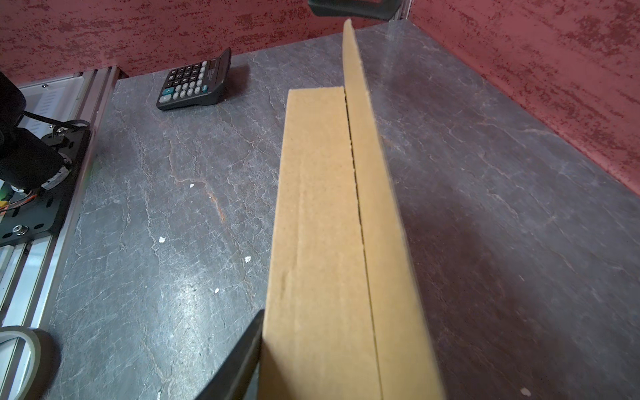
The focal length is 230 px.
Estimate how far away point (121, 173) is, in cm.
34.6
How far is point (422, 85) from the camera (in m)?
0.433
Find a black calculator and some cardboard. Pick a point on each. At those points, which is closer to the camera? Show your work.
Black calculator: at (194, 84), depth ≈ 42.4 cm
Cardboard: at (347, 346), depth ≈ 6.8 cm
Comparison: 6.8 < 42.4
Closer to the camera: cardboard
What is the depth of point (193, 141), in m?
0.375
